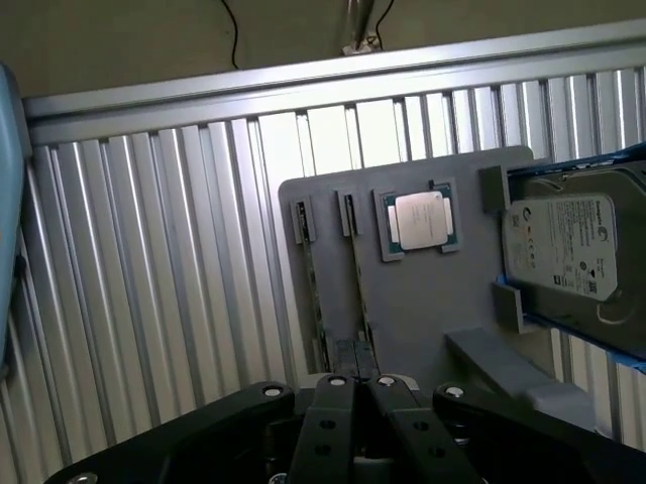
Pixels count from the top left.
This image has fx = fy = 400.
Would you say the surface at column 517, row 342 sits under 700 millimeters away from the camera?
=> Yes.
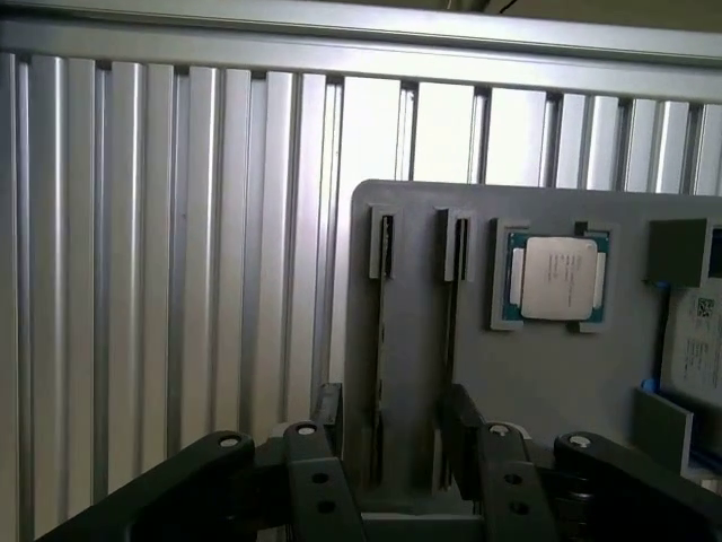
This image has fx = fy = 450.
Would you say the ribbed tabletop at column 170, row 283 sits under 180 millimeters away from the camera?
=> No.
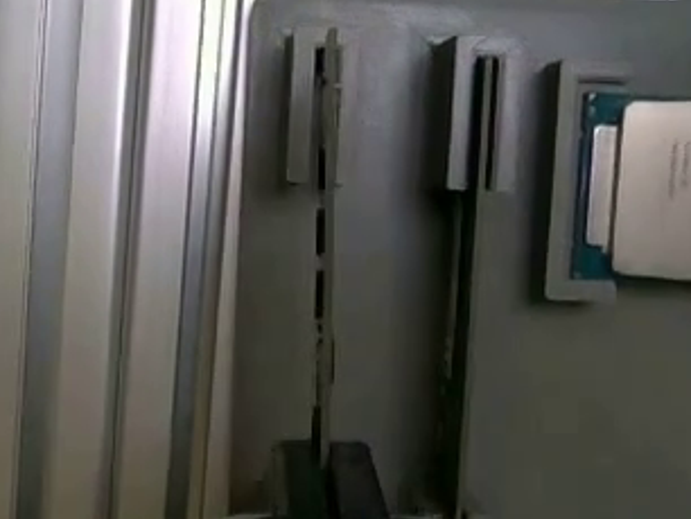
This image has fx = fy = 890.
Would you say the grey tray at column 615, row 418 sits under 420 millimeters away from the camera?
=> Yes.
